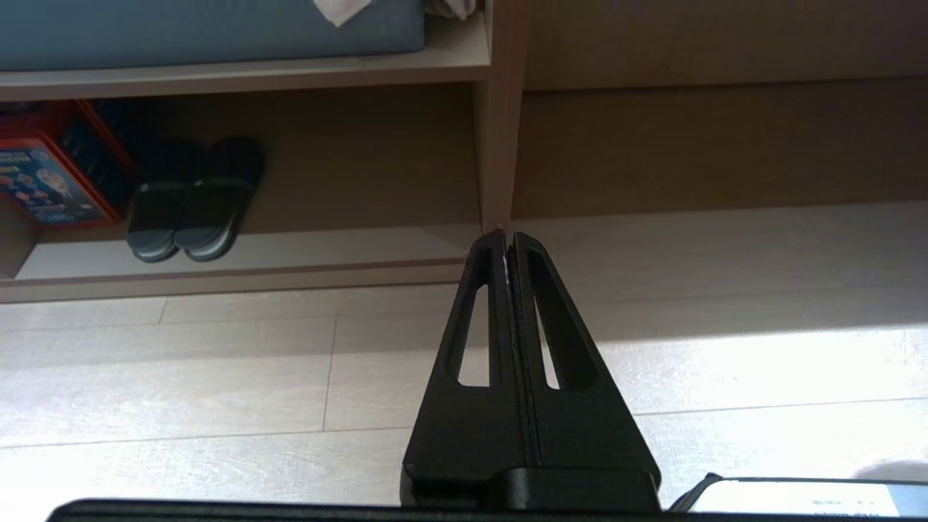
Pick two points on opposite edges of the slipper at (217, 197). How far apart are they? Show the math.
True span ≈ 10.3 cm
Opposite edges: (192, 186), (245, 209)
Span in the image = sqrt((245 - 192)^2 + (209 - 186)^2) = 58 px
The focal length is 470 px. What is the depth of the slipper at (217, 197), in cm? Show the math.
Distance from the camera = focal length * true span / span in the image = 470 * 10.3 / 58 = 83.5 cm
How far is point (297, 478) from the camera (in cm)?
66.8
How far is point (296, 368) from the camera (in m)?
0.76
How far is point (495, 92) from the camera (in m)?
0.53
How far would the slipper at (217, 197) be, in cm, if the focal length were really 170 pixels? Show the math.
Distance from the camera = focal length * true span / span in the image = 170 * 10.3 / 58 = 30.2 cm
